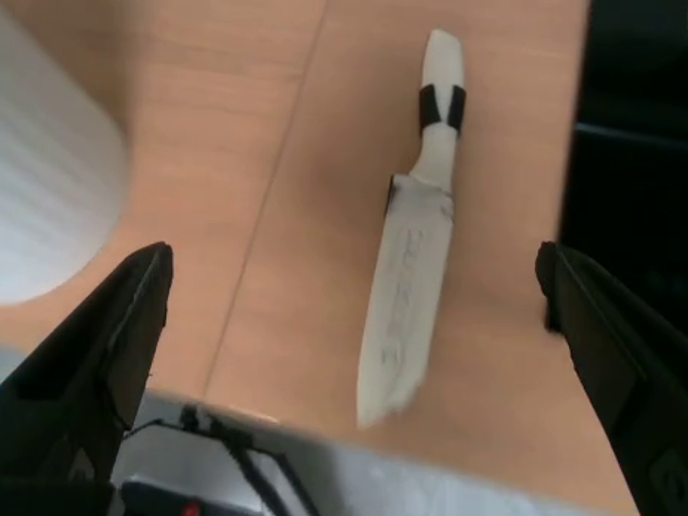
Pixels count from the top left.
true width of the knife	4.4 cm
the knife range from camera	30.5 cm
